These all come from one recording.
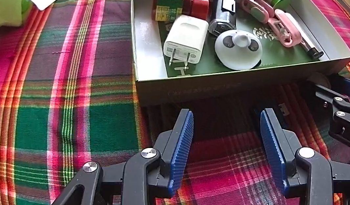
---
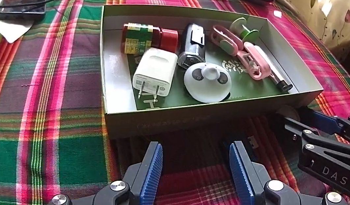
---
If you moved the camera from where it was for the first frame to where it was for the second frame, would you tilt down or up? up
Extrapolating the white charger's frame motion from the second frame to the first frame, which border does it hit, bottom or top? top
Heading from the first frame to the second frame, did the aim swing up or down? up
